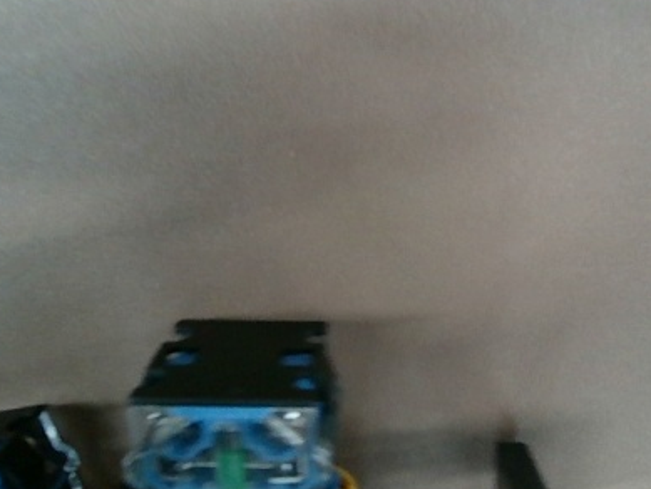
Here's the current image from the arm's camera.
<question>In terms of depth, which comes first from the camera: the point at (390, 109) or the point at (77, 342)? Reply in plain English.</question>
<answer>The point at (390, 109) is the nearer one.</answer>
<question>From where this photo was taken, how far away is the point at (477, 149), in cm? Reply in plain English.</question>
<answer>That's 11.9 cm.</answer>
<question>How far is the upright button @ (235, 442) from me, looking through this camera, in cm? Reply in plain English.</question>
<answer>Estimated at 11.9 cm.</answer>
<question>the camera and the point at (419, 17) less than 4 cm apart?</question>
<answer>No.</answer>
